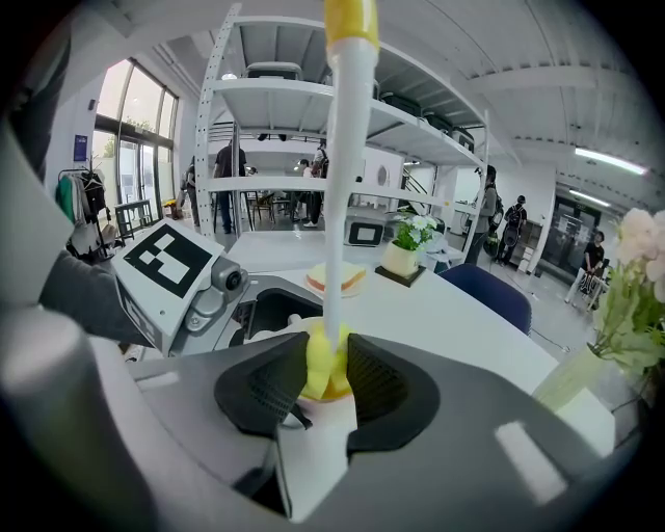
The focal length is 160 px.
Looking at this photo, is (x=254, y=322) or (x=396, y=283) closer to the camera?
(x=254, y=322)

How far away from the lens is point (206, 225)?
20.80 inches

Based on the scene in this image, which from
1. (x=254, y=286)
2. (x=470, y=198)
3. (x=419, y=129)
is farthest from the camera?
(x=470, y=198)

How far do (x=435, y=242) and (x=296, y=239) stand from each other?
3.317ft

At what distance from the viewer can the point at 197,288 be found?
10.5 cm

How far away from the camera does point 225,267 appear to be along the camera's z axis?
0.124 meters

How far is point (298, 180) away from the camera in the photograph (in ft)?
1.908

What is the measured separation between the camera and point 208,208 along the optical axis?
50.7 centimetres

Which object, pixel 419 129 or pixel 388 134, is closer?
pixel 419 129

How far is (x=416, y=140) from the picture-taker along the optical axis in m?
0.856

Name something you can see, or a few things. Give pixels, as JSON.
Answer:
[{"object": "white-handled brush", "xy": [340, 209]}]

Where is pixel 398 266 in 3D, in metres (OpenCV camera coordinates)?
(0.184, 0.018, 0.414)

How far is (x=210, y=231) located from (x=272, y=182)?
1.075 ft

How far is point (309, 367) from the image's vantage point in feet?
0.333

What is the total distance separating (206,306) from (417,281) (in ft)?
1.533

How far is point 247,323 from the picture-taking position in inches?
6.54

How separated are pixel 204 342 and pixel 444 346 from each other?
0.326 m

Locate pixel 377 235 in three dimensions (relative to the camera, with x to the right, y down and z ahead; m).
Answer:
(0.304, -0.166, 1.013)
